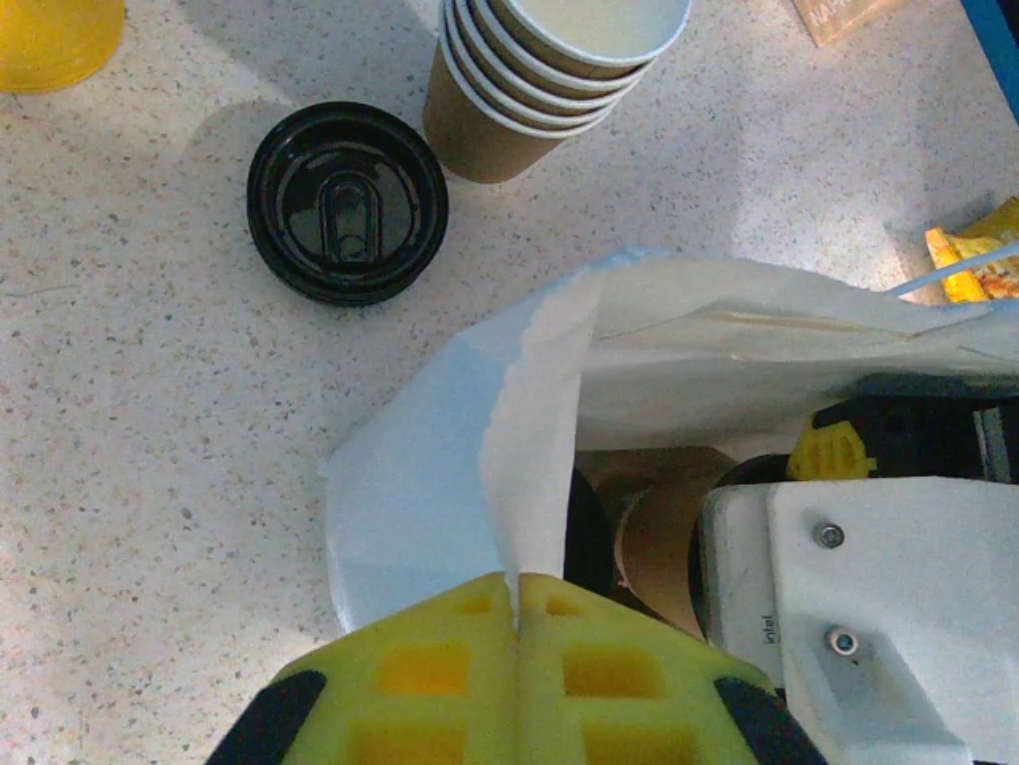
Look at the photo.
**if the fingers only open to 0.051 m, is the black lid too wide for them?**
yes

**Which way, up or down in the image, would the black lid have to slide to end up at the yellow cup?**
up

**relative to the black lid, is the yellow cup left or right in the picture?**
left

